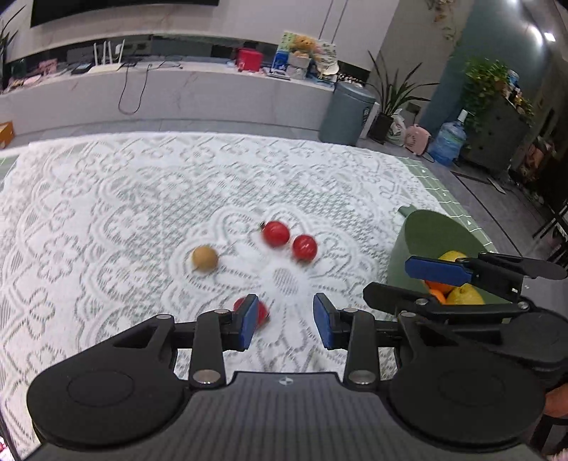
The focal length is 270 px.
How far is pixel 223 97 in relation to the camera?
1.342 metres

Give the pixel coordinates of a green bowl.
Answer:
(431,232)

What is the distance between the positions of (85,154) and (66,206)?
0.465 feet

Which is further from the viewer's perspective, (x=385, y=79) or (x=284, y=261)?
(x=385, y=79)

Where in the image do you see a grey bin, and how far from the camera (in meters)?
(346, 114), 1.410 meters

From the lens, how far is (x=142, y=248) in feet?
0.879

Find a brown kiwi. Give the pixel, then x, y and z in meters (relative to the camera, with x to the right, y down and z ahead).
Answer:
(205, 258), at (-0.083, 0.022, 0.264)

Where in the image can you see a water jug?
[447, 144]

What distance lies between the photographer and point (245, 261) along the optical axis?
0.976 feet

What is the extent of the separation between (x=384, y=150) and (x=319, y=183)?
1.634m

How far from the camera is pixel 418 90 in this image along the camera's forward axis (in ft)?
6.022

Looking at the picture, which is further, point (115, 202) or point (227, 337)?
point (115, 202)

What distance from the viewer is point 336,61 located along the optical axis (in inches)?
58.89

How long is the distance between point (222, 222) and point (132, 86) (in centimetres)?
133.7

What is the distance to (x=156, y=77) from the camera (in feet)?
3.652

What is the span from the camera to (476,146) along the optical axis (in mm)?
2113

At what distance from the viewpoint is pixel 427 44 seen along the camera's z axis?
150.9 centimetres

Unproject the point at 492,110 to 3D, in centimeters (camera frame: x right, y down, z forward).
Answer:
(207.2, -127.0, 181.0)

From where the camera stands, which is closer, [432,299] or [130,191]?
[432,299]

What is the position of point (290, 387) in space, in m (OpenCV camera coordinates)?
(0.001, 0.037, 0.057)

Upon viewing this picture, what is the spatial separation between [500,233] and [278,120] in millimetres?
1876

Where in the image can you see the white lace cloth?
(124, 213)
